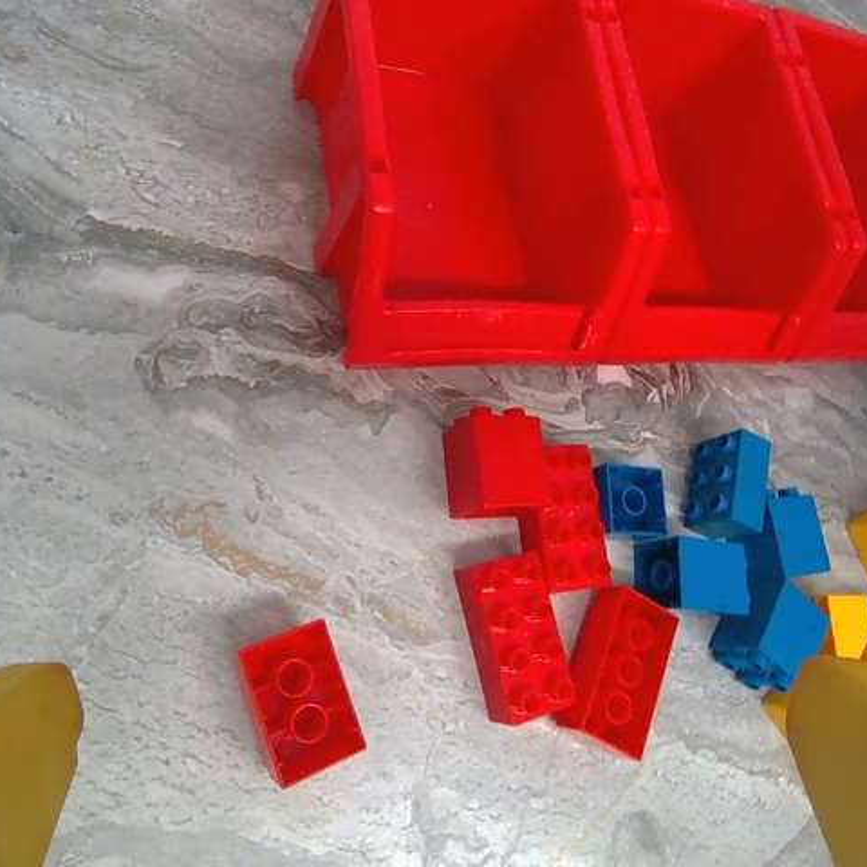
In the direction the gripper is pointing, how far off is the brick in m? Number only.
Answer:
0.113
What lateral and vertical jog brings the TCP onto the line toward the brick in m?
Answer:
0.044 to the left / 0.118 down
